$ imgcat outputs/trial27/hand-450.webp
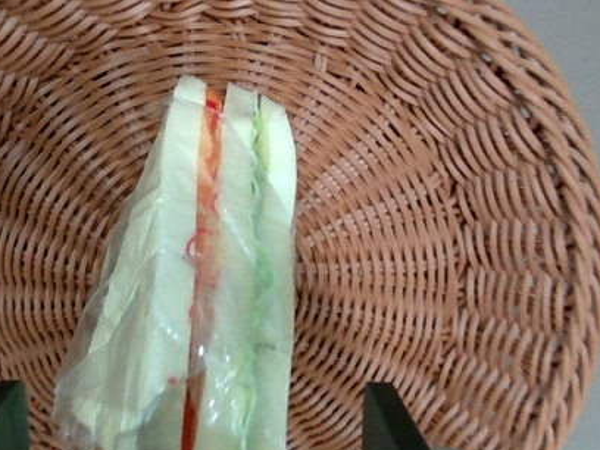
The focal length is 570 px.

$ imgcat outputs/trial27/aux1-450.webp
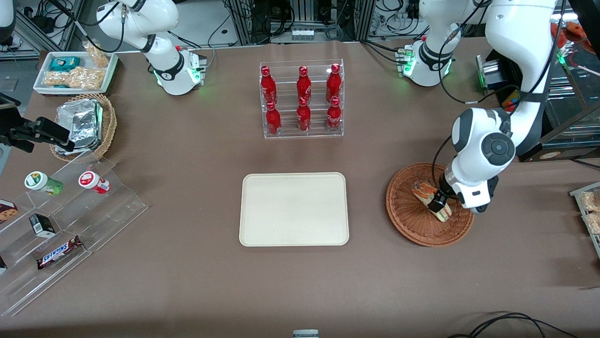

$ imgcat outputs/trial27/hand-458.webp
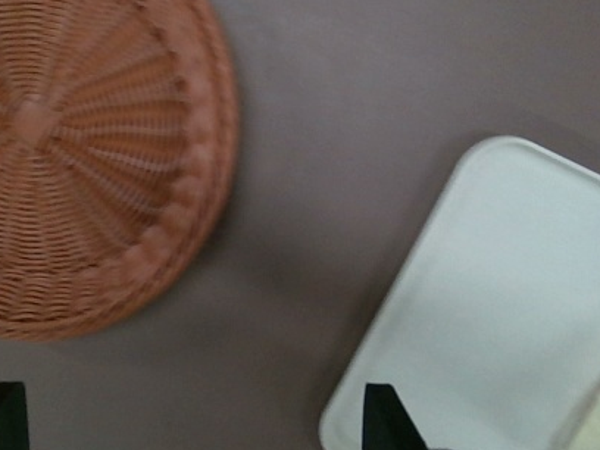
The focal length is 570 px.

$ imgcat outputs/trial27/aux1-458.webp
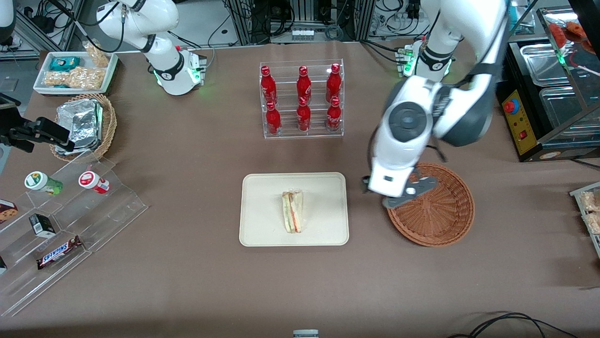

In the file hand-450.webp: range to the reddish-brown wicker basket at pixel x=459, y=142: 23.9cm
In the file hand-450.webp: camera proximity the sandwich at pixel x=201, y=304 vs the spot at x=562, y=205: the sandwich at pixel x=201, y=304
